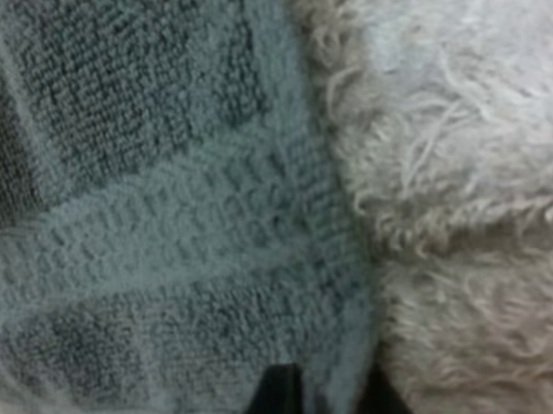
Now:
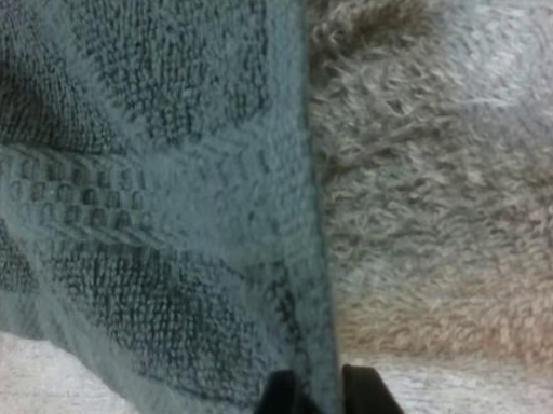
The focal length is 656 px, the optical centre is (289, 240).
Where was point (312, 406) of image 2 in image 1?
on the gripper
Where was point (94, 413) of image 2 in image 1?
out of view
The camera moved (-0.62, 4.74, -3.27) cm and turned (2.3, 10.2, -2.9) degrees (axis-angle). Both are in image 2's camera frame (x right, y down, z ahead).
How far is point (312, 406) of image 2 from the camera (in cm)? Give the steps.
Match in image 1: it moves with the camera, so can't triangulate
Depth ≈ 8.9 cm
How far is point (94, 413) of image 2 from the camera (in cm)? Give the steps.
Match in image 1: out of view, so can't triangulate
Depth ≈ 20.1 cm
